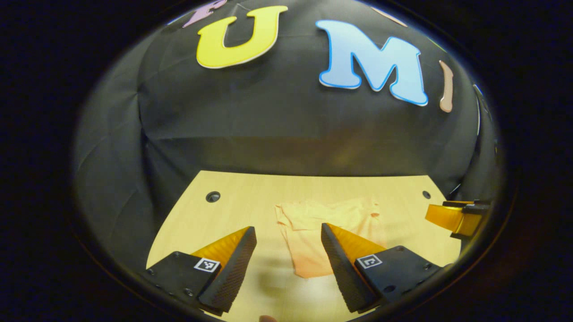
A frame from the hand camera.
Operator: Please determine whether the shirt @ (313, 223) is closer to the camera than pixel (283, 250). Reply YES or NO.
Robot: NO.
Operator: Please determine whether the black cloth wall @ (287, 124) is closer to the camera than pixel (296, 179). Reply YES or NO.
Robot: YES.
Operator: Please determine whether the pale wooden table @ (233, 215) is closer to the camera than pixel (374, 110). Reply YES or NO.
Robot: NO.
Operator: Please determine whether pixel (372, 155) is closer to the camera than pixel (260, 99). Reply YES or NO.
Robot: NO.
